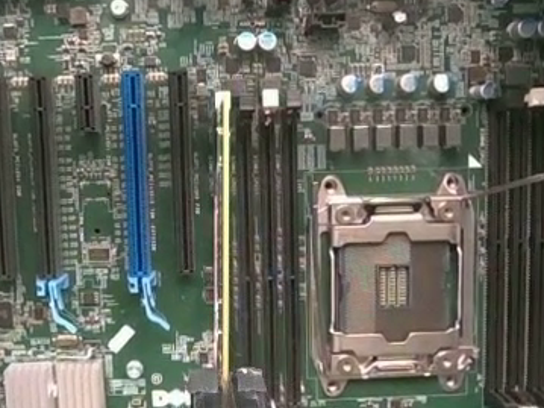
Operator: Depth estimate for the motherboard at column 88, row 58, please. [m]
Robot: 0.260 metres
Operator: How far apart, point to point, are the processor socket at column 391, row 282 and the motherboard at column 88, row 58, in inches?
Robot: 6.8 inches
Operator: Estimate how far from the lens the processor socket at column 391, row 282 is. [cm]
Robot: 28.5 centimetres
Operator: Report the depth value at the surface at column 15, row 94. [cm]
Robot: 25.6 centimetres
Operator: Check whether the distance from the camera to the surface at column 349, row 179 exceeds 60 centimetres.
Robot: no
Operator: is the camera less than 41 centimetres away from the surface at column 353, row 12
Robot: yes
